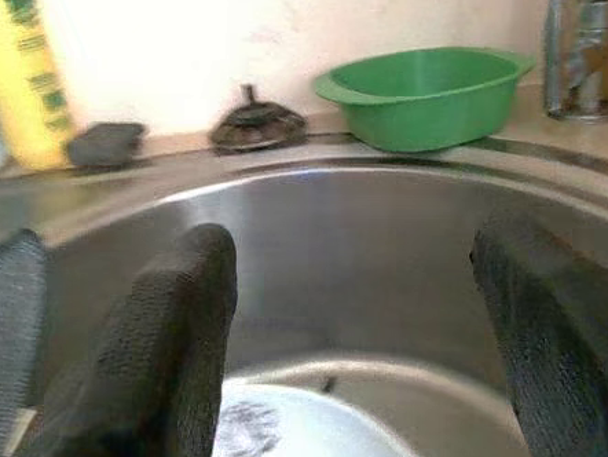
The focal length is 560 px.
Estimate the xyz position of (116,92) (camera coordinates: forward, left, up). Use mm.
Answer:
(456, 155, 112)

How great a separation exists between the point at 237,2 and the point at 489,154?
0.23 meters

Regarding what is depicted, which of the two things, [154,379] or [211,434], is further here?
[211,434]

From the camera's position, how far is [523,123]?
403 millimetres

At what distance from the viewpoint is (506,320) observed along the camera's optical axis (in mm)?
86

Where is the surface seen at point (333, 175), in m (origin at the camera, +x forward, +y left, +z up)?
(0.382, -0.020, 0.037)

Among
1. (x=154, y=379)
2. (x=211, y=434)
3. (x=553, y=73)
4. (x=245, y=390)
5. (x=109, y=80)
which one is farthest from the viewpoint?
(x=109, y=80)

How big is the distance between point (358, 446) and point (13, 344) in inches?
7.95

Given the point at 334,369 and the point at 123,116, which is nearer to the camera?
the point at 334,369

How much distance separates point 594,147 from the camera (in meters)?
0.35

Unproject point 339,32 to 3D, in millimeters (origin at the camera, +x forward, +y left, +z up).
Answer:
(451, -29, 162)

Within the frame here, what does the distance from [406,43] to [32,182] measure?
12.42 inches

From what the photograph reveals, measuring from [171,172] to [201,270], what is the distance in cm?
34.9

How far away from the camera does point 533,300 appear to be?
7.6 cm

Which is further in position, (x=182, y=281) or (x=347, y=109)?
(x=347, y=109)

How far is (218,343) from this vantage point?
8.5 cm

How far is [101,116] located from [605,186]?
1.245ft

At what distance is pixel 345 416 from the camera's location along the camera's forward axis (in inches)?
10.91

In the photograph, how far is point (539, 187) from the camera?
0.32 meters

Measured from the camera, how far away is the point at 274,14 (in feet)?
1.45

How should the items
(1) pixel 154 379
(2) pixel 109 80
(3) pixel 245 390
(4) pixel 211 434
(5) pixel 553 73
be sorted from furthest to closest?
1. (2) pixel 109 80
2. (5) pixel 553 73
3. (3) pixel 245 390
4. (4) pixel 211 434
5. (1) pixel 154 379

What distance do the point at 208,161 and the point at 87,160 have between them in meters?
0.10

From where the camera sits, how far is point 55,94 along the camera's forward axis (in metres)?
0.43
